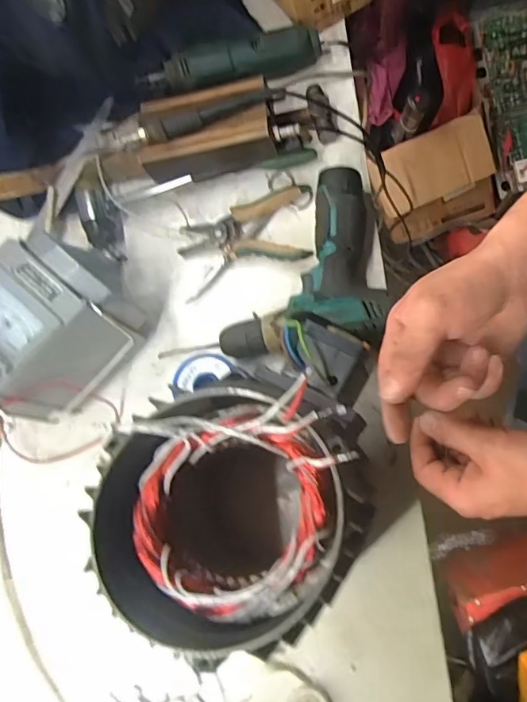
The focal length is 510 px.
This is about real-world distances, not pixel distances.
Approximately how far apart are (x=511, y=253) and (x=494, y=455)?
0.14 m

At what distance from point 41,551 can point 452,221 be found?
0.97 m

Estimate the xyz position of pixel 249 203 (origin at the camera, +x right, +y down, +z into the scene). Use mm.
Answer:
(-4, -175, 616)

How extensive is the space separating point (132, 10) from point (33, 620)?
67.1cm

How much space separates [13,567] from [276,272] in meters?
0.40

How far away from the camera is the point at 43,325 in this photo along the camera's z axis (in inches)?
19.56

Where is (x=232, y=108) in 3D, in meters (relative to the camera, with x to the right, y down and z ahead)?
(-0.021, -0.257, 0.556)

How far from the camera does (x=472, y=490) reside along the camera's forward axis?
330 mm

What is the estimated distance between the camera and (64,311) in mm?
495

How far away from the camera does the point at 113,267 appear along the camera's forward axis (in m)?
0.55

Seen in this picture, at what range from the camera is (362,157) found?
0.59 m

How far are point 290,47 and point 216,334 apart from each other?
0.35m

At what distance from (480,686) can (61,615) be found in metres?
0.57

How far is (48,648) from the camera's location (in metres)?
0.57

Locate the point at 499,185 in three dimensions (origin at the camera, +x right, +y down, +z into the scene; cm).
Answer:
(53.4, -37.3, 103.0)

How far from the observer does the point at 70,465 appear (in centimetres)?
60.1

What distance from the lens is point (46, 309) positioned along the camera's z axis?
0.50 metres

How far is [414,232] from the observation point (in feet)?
3.68
